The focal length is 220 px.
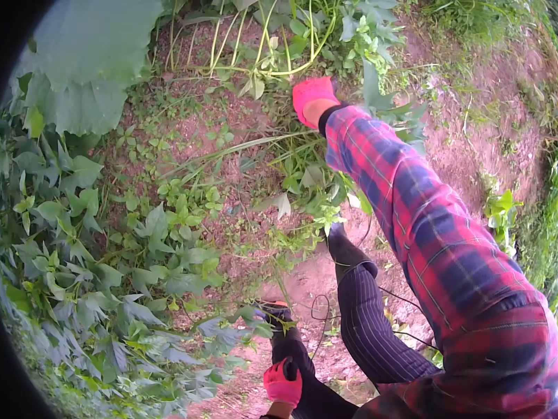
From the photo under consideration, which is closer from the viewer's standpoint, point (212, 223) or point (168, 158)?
point (168, 158)

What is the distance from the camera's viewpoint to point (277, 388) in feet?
1.225

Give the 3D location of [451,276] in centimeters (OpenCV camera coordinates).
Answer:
(13.0, 5.3, 12.0)

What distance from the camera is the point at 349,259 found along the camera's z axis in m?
0.597

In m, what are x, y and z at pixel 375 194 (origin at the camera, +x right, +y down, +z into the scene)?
(0.107, -0.017, 0.221)

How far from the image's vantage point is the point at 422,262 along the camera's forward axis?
150mm

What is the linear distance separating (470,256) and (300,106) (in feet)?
1.232

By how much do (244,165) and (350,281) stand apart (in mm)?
387

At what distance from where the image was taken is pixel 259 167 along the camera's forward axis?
0.498m

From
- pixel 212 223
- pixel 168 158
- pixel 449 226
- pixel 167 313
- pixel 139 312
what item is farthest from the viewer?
pixel 212 223

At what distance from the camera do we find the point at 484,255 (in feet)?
0.359

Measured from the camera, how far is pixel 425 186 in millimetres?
172

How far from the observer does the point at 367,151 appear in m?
0.230

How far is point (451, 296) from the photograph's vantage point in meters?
0.115

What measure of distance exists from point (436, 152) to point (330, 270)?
736 mm

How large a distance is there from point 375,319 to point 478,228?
333 mm

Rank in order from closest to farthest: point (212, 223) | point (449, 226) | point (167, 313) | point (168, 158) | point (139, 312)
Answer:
point (449, 226), point (139, 312), point (167, 313), point (168, 158), point (212, 223)

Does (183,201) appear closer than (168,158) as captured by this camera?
Yes

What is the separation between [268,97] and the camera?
0.435 meters

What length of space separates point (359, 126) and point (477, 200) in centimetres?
95.3

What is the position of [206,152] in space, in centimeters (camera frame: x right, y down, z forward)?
(-16.7, -12.7, 45.5)

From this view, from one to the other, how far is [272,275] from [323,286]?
25.6 centimetres
